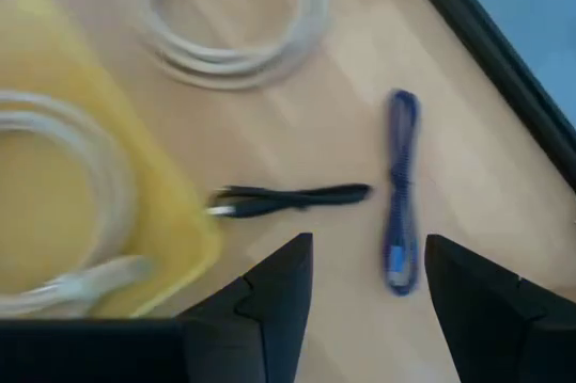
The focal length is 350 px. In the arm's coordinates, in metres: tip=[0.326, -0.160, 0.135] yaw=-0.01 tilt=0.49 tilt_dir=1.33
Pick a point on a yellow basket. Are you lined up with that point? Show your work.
Yellow basket: at (50, 66)
Going straight down, the gripper lands at: (328, 237)
Gap right in the picture ≈ -0.199 m
Gap up in the picture ≈ 0.120 m
Picture right, in the arm's axes = (cos(yaw), sin(yaw)) = (cos(-0.01), sin(-0.01)) = (1.000, -0.010)
Picture up, in the arm's axes = (-sin(yaw), cos(yaw)) = (0.010, 1.000)
Move = gap right × picture right + gap up × picture up = -0.199 × (1.000, -0.010) + 0.120 × (0.010, 1.000) = (-0.198, 0.122) m
New position = tip + move = (0.326, -0.160) + (-0.198, 0.122) = (0.128, -0.038) m
Length of the move = √((-0.198)² + 0.122²) = 0.233 m
Lined up (within 0.02 m)? 0.233 ≥ 0.02, so no
